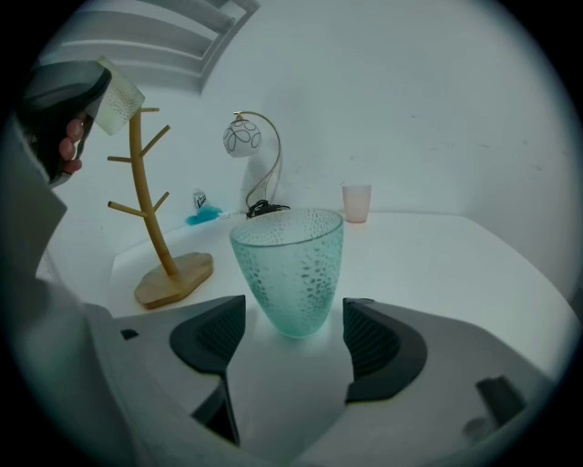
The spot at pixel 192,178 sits 0.65 m from the camera.
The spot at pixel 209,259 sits 0.24 m from the camera.
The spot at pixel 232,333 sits 0.07 m from the camera.
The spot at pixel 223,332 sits 0.06 m from the camera.
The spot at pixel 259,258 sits 0.06 m from the camera.
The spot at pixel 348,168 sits 0.42 m from the camera.
